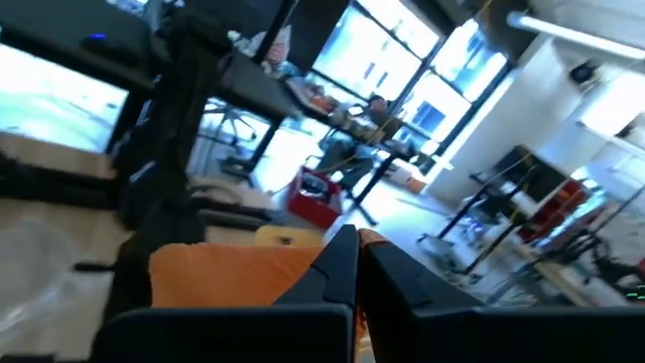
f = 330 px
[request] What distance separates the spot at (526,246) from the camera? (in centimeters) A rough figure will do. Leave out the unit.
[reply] 285
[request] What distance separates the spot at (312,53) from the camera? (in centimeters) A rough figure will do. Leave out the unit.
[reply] 336
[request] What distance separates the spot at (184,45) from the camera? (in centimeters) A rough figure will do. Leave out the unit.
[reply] 40
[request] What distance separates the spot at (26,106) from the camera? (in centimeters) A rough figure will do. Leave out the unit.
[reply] 191
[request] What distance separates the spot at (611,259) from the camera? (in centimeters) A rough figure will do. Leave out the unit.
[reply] 271
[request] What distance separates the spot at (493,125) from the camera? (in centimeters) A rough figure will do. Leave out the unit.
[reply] 459
